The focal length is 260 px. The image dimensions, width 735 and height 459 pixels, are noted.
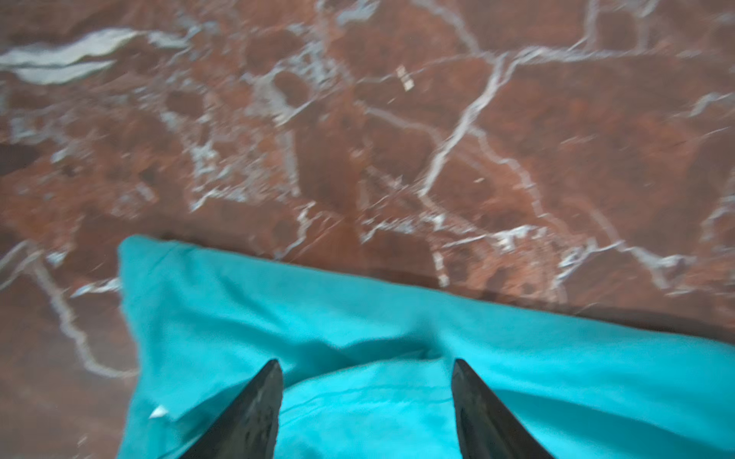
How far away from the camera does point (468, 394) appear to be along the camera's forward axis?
7.9 centimetres

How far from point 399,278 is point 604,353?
115 mm

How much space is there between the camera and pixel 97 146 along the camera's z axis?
0.428 ft

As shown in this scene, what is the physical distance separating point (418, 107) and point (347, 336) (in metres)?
0.118

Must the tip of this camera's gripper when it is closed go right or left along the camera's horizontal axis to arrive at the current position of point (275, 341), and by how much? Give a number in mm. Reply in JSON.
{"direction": "left", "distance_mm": 45}

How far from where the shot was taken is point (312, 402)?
0.126 meters

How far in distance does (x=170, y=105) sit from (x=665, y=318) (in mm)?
293

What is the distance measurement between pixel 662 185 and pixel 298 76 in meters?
0.208

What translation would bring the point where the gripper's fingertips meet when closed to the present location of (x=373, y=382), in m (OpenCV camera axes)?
(0.005, 0.020, 0.032)

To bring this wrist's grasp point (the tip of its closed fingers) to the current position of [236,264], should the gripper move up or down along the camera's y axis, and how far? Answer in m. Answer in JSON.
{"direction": "up", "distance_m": 0.034}

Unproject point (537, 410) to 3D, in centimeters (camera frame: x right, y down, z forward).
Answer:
(9.2, 9.2, 13.8)

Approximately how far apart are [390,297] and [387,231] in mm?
32

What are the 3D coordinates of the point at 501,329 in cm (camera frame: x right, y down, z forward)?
(7.2, 5.0, 13.6)

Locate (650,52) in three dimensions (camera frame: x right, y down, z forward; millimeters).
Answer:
(156, -90, 141)

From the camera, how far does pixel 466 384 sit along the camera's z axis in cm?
8.0

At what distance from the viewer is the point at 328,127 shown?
0.443 ft

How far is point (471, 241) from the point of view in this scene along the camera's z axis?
141 millimetres

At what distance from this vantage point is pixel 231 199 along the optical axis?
0.134 meters

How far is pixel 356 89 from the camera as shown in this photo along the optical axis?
5.31 inches

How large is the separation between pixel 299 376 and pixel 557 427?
0.456ft

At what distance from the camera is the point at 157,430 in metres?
0.129

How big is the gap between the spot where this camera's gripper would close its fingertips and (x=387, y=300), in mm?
43
